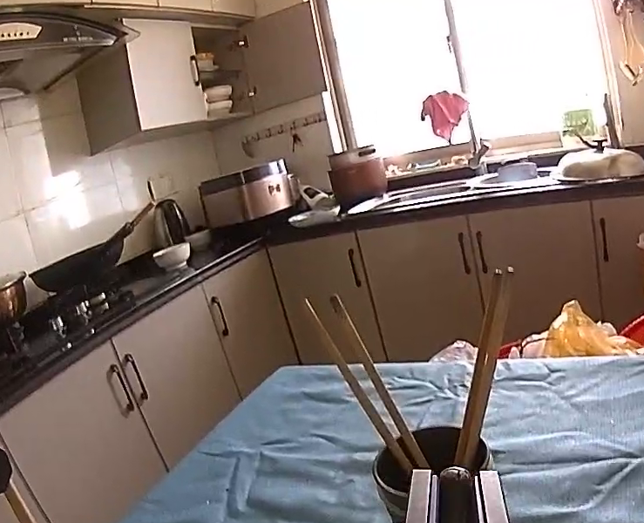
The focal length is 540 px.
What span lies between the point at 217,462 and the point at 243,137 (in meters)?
2.062

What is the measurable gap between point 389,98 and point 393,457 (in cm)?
209.0

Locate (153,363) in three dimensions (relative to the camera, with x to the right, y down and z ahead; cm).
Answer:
(-46.9, 25.8, 140.4)

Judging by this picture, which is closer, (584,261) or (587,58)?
(584,261)

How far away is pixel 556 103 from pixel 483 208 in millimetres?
765

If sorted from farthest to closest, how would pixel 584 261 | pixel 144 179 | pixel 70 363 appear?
pixel 144 179 → pixel 584 261 → pixel 70 363

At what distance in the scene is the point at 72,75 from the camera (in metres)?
1.826

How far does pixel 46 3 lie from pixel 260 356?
1.368 m

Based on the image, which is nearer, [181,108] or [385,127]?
[181,108]

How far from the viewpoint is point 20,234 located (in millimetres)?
1630

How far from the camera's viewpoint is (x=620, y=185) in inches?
52.34

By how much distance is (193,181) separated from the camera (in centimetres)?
243.2

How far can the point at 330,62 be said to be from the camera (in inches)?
89.92

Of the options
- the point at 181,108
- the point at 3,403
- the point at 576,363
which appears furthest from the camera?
the point at 181,108

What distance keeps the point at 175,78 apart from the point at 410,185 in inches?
40.54

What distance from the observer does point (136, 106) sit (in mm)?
1763

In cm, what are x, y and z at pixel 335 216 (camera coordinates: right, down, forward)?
(4.2, -15.3, 184.3)

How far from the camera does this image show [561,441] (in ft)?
1.522

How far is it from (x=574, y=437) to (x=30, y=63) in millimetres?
1664

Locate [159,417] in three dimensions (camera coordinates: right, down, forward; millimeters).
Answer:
(-458, 404, 1381)

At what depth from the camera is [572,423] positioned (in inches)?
19.17

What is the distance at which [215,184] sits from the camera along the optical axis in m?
1.925

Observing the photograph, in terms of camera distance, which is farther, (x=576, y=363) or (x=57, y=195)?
(x=57, y=195)
